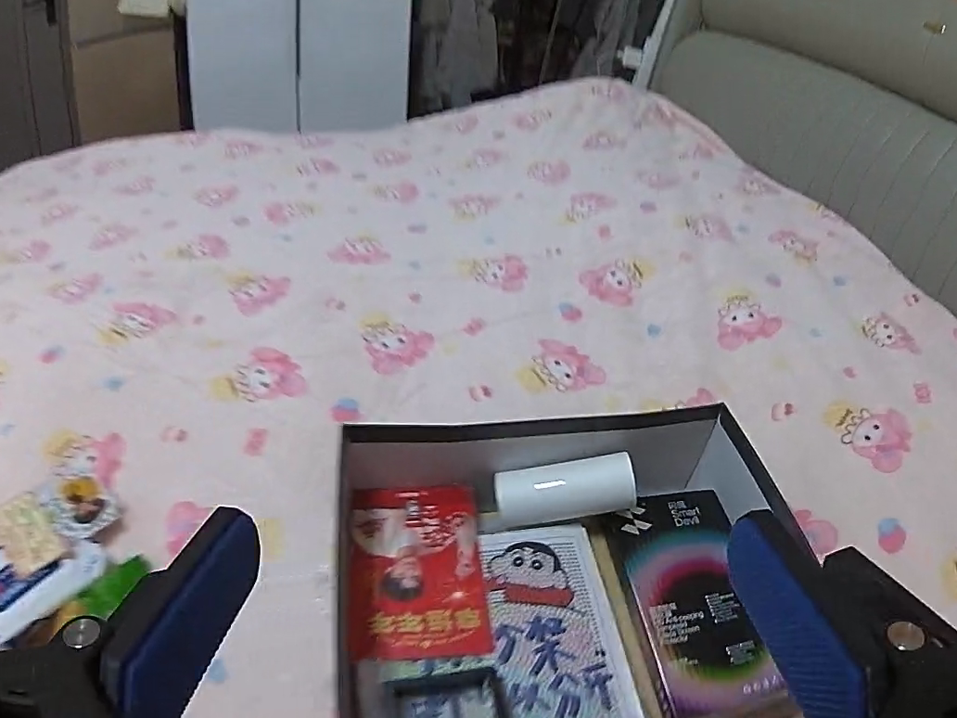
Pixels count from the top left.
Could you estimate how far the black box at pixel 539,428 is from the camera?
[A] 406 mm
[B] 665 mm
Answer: [A] 406 mm
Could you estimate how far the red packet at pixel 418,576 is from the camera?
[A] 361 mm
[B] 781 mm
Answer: [A] 361 mm
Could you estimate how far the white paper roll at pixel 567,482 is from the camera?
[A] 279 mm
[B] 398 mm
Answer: [B] 398 mm
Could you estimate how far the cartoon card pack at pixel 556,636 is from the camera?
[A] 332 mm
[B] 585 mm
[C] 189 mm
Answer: [A] 332 mm
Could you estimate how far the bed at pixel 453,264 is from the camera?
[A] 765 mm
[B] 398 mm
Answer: [A] 765 mm
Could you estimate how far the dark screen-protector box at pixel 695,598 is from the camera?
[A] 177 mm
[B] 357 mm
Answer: [B] 357 mm
